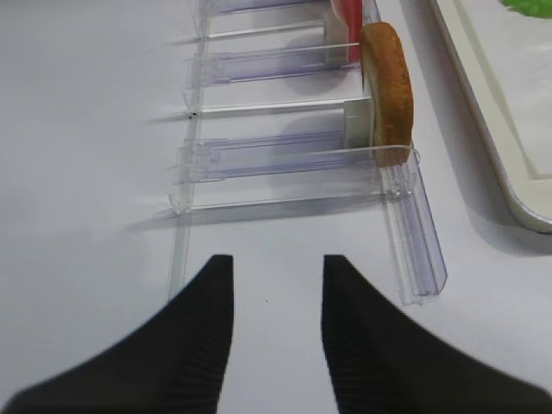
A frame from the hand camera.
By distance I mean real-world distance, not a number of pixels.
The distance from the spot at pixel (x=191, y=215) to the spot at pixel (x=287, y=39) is 216mm.
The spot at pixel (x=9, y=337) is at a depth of 289mm.
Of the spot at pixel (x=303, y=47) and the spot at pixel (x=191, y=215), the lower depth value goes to the spot at pixel (x=191, y=215).
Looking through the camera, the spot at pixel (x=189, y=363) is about 66mm away.
